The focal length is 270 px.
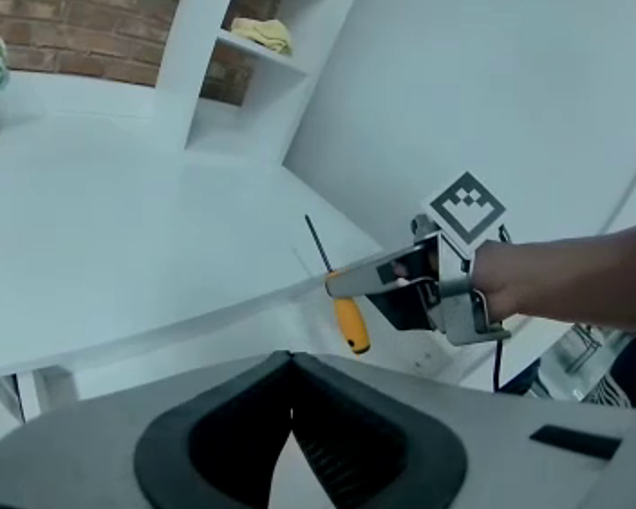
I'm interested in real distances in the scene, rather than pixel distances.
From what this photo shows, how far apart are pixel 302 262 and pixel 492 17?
0.85m

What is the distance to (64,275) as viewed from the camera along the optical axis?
0.20 metres

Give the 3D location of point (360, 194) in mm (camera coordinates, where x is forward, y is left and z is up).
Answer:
(929, -149, 208)

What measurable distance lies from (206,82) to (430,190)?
75.0 cm

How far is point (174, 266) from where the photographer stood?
11.39 inches

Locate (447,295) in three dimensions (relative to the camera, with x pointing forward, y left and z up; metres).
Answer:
(0.238, -0.116, -0.038)

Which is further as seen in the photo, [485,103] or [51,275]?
[485,103]

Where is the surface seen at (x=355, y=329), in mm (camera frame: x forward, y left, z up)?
(290, -40, -80)

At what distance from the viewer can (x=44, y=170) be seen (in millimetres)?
270

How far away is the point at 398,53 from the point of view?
73.0cm

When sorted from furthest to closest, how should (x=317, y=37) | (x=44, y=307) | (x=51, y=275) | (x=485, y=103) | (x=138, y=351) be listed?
1. (x=485, y=103)
2. (x=317, y=37)
3. (x=138, y=351)
4. (x=51, y=275)
5. (x=44, y=307)

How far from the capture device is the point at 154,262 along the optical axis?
27.7cm

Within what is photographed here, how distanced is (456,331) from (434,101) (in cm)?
72.9

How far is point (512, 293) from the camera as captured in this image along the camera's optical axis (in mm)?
232

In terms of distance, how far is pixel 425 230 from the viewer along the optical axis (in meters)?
0.29

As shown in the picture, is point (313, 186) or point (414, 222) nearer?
point (414, 222)

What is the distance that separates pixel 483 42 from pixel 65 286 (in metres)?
1.01

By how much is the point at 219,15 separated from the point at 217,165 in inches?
11.45

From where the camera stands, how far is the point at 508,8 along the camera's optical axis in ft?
1.64

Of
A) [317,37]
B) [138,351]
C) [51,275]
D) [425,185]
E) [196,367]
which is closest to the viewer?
[51,275]

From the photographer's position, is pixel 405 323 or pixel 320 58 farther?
pixel 320 58

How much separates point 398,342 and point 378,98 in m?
0.74

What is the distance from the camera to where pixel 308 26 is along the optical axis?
1.767 ft
